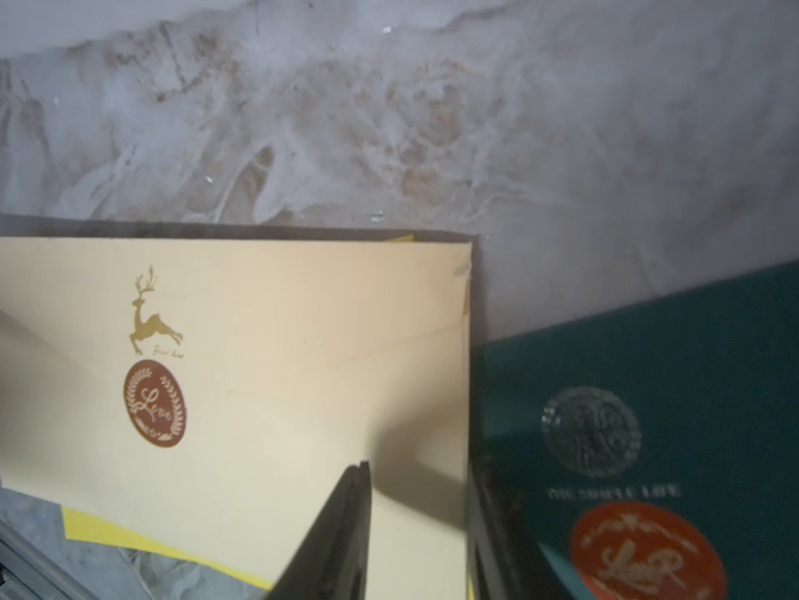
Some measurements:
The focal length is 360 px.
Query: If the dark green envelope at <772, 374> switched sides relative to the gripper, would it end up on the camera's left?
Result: Yes
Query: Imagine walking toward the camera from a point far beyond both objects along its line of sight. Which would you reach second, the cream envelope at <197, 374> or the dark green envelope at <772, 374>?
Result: The dark green envelope
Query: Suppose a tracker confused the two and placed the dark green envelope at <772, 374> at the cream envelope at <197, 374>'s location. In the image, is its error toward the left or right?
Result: Left
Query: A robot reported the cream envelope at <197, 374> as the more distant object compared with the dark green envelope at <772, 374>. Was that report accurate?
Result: Yes
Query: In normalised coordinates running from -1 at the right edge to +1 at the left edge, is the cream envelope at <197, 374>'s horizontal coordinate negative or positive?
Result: Positive
